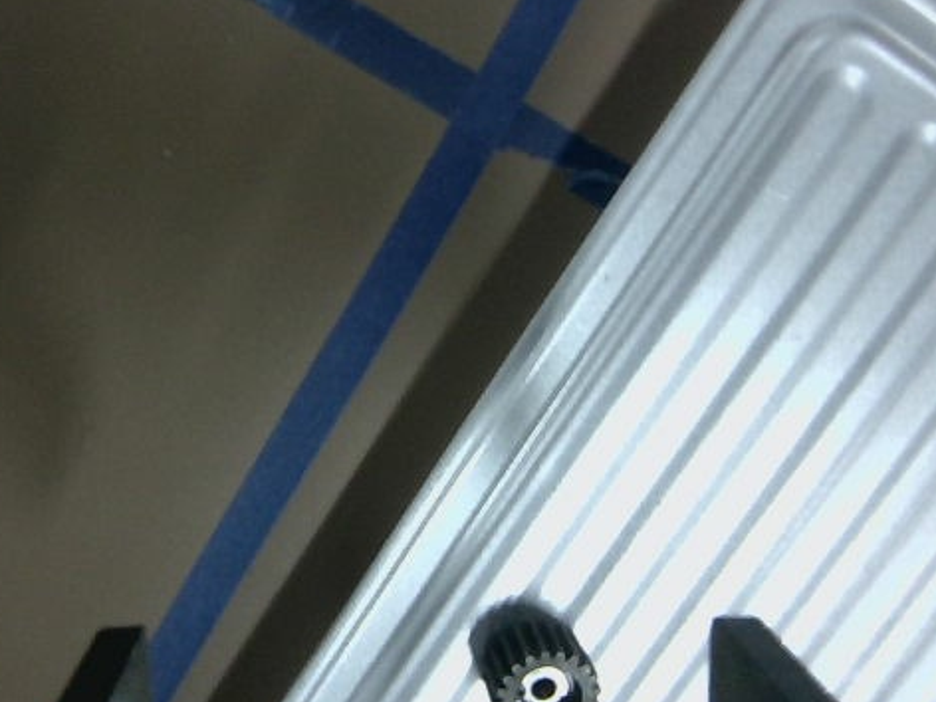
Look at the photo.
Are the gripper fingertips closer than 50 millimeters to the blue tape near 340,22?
no
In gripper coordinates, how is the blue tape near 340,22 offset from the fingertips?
left 15 millimeters, up 110 millimeters, forward 20 millimeters
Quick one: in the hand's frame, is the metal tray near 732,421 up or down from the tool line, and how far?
up 34 millimeters
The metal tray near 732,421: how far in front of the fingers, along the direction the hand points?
28 millimeters
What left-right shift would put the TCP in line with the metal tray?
right 64 millimeters
